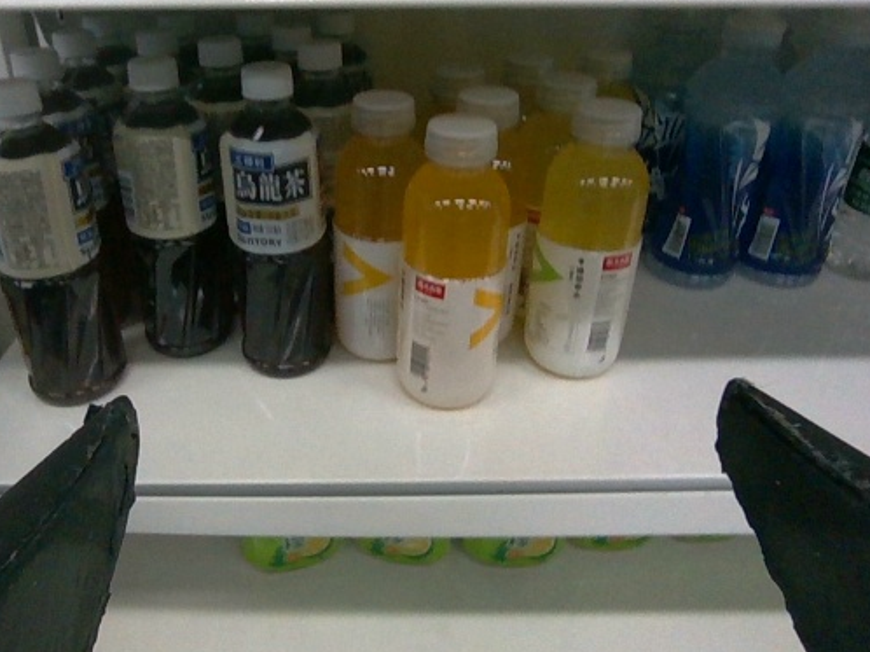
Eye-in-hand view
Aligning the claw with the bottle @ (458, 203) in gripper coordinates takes 4.4 cm right and 10.2 cm down.
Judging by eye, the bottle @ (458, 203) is 39.4 cm from the camera.
